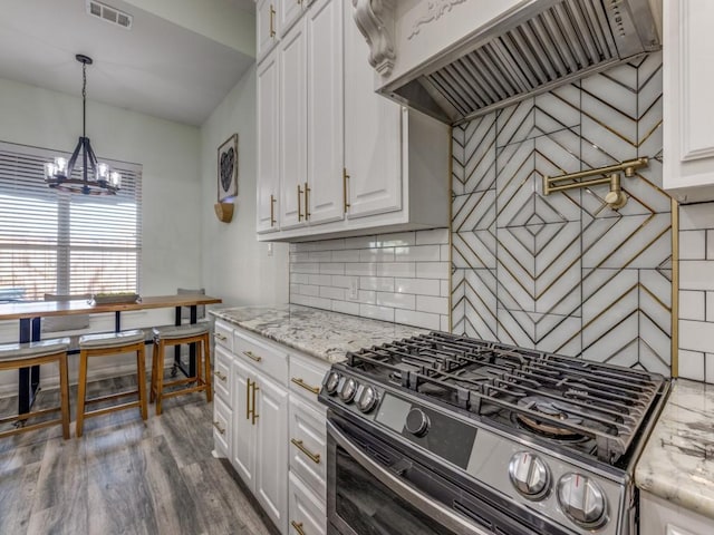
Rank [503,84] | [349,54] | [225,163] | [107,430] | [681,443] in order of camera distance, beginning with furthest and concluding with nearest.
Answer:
[225,163] → [107,430] → [349,54] → [503,84] → [681,443]

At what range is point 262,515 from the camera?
5.63ft

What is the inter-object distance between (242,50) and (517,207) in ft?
9.06

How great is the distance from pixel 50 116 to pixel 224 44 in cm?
224

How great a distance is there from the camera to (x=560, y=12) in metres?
0.92

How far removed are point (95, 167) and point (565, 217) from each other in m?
3.58

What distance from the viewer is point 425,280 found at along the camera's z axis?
5.33 feet

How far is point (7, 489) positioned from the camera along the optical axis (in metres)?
1.89

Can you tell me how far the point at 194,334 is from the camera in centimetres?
297

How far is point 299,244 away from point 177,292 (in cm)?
245

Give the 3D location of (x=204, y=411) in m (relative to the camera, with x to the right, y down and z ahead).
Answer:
(-1.27, 1.20, 2.87)

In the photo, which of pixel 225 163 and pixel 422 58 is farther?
pixel 225 163

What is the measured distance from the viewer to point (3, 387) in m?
3.23

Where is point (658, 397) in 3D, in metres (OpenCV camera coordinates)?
(0.71, 0.31, 0.81)

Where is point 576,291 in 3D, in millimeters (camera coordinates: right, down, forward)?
(749, 82, 1177)

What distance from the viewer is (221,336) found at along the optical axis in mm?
2066

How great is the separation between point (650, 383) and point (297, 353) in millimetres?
1102

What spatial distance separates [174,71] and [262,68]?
152 cm

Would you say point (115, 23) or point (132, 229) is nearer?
point (115, 23)

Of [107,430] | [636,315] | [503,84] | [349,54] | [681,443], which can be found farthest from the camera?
[107,430]

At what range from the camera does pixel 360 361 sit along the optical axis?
110cm

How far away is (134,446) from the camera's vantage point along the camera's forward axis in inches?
92.3

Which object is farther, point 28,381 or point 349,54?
point 28,381
